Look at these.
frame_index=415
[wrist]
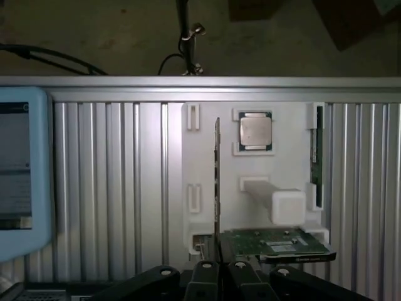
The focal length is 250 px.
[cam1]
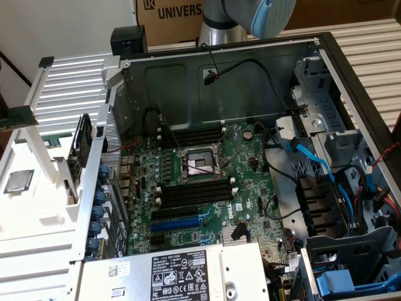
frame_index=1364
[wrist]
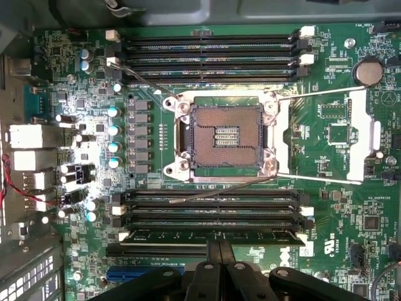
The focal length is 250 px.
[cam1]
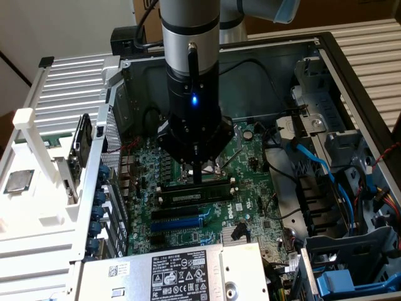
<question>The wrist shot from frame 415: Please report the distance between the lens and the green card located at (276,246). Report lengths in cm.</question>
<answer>28.2</answer>
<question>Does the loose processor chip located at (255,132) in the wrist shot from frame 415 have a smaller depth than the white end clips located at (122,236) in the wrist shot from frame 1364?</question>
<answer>no</answer>
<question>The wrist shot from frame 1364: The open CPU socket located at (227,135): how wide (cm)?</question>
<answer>8.7</answer>
